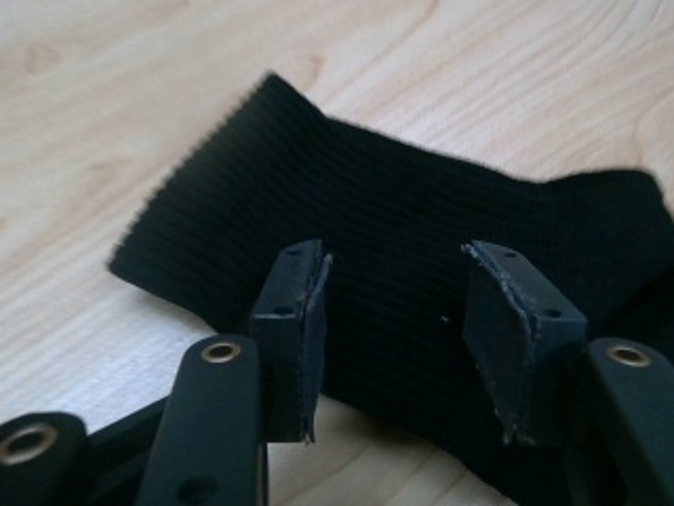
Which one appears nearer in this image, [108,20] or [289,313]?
[289,313]

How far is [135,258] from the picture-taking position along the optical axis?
0.103 m

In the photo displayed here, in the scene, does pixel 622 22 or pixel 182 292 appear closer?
pixel 182 292

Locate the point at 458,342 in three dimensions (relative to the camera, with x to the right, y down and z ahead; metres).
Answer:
(0.026, 0.019, 0.097)

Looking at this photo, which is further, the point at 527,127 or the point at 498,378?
the point at 527,127

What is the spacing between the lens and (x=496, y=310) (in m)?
0.081

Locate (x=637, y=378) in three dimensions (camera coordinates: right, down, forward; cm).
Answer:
(4.0, 1.7, 5.9)

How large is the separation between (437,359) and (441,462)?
0.027 metres

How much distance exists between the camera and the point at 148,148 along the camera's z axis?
14.8 cm

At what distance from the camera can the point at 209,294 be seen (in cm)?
10.1

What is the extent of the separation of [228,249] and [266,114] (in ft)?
0.146

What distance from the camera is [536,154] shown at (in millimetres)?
153

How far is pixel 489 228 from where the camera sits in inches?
4.68

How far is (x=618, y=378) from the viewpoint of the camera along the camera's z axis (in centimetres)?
5.9

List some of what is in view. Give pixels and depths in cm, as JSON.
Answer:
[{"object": "black sock", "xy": [411, 222], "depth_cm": 11.8}, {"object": "wooden table", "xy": [32, 127], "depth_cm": 15.1}]

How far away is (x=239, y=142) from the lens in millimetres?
123

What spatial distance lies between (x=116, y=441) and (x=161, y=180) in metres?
0.096

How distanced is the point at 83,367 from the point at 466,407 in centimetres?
9.2
